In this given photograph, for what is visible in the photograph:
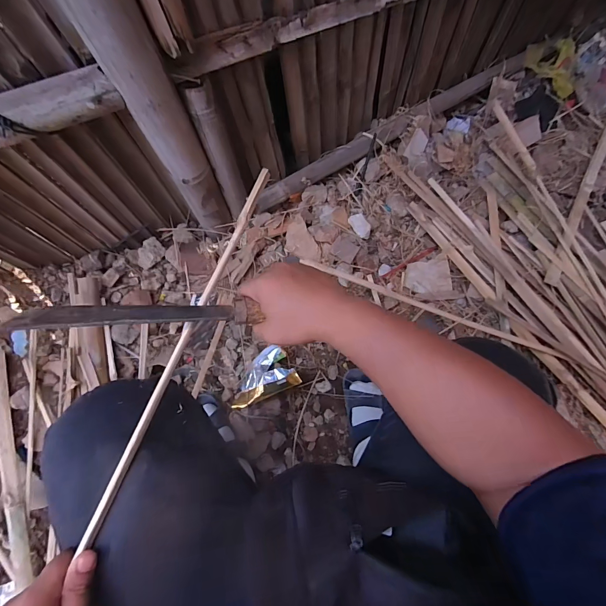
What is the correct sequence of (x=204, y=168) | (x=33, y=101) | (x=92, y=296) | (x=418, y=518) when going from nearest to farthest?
(x=418, y=518)
(x=33, y=101)
(x=204, y=168)
(x=92, y=296)

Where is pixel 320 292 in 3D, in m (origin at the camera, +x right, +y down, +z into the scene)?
(0.017, -0.010, 0.334)

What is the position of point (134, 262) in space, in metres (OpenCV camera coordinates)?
(-0.386, -0.093, 0.770)

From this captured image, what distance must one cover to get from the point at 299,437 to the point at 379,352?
1.572 ft

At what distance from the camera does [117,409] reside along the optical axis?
0.355m

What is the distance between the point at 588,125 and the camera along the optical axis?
0.866 m

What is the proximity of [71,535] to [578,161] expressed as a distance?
117.5 cm

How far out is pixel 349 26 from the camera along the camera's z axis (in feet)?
1.954

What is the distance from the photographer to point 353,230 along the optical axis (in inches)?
30.75

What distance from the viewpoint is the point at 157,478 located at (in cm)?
34.6

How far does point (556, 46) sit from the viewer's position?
90.8 centimetres

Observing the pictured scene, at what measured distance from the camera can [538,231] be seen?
2.478 ft

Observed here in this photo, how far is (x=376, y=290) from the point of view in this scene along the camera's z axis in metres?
0.774

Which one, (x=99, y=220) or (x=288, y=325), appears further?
(x=99, y=220)

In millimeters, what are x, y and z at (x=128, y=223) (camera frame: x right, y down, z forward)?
(-379, -172, 735)

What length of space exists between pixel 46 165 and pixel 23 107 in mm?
137

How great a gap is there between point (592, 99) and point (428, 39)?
50.3 centimetres

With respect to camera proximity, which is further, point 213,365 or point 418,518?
point 213,365

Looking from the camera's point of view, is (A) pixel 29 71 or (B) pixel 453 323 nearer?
(A) pixel 29 71

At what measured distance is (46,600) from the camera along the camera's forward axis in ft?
0.911

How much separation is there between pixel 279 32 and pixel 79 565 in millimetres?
715

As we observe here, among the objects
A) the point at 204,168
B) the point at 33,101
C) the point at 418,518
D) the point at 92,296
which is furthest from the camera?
the point at 92,296

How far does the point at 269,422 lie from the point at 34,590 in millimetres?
464
